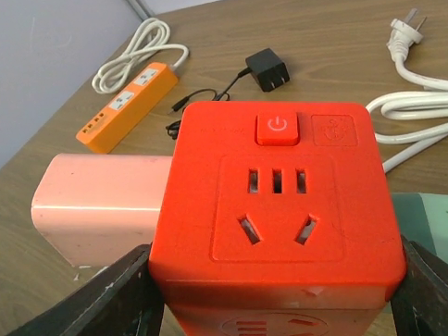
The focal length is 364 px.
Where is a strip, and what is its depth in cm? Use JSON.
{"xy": [129, 107], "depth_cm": 49.9}
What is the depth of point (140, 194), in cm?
10.8
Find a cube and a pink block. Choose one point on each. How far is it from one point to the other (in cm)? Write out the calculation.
Cube: at (276, 222), depth ≈ 8.5 cm
Pink block: at (100, 203), depth ≈ 10.6 cm
Offset in the image plane ≈ 5.2 cm
Depth offset = 10.6 − 8.5 = 2.1 cm
Total distance = √(offset in the image plane² + depth offset²) = √(5.2² + 2.1²) = 5.6 cm
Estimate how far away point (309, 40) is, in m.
0.461
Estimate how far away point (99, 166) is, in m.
0.114
